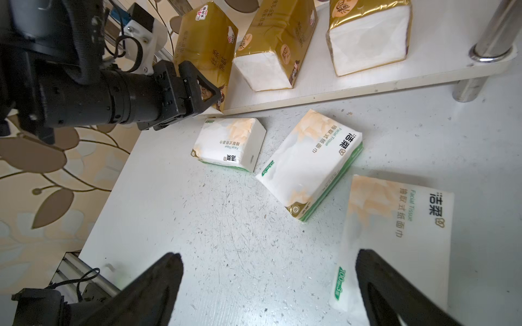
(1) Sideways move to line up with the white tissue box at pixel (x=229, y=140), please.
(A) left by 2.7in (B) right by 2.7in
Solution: (A) left by 2.7in
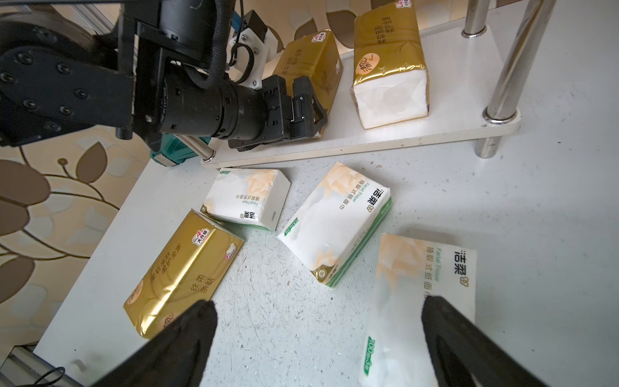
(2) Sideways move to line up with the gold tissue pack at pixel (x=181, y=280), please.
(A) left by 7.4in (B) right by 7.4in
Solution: (A) left by 7.4in
